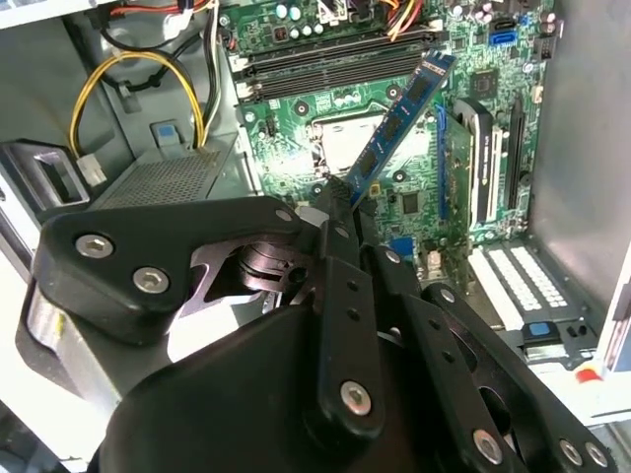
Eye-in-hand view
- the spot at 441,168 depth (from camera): 339 mm
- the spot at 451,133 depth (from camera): 299 mm
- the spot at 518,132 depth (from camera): 319 mm
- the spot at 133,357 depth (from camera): 69 mm
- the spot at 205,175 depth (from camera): 268 mm
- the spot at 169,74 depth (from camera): 313 mm
